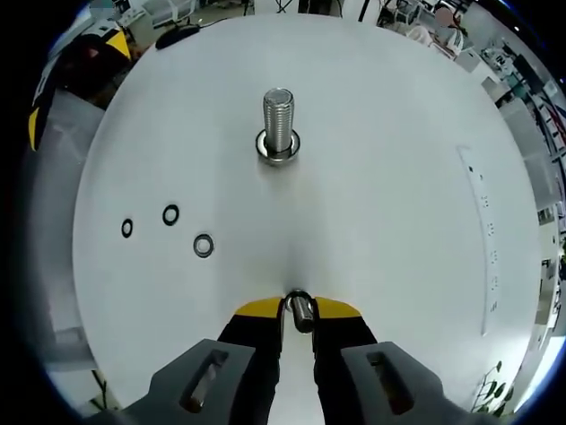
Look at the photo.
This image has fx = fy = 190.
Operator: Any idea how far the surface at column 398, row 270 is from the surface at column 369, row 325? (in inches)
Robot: roughly 2.1in
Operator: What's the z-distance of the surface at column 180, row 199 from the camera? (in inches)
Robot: roughly 5.8in
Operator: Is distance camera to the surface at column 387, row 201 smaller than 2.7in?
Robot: no
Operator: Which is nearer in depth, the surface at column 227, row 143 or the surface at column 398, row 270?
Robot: the surface at column 398, row 270
